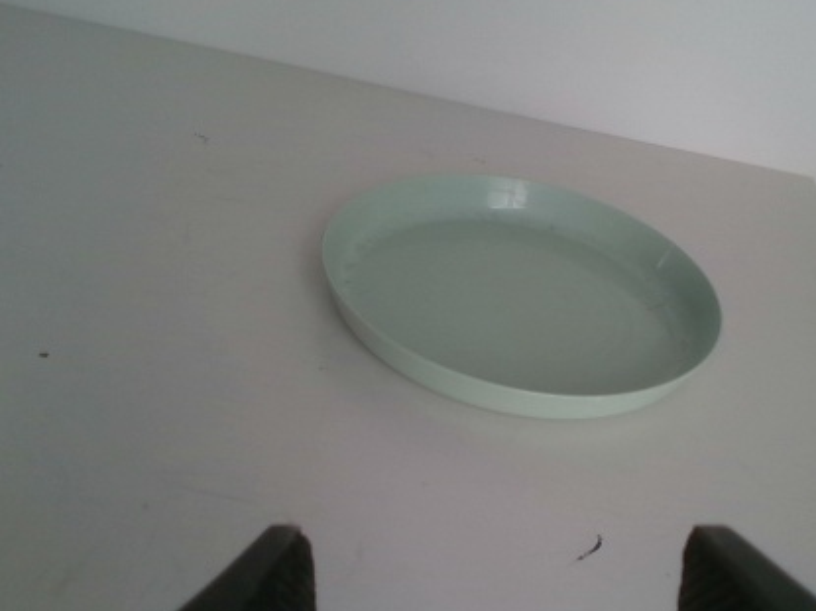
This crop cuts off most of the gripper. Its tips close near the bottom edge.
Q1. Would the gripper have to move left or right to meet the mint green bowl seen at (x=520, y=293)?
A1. Right.

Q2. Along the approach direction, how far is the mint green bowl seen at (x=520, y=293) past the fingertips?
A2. 0.310 metres.

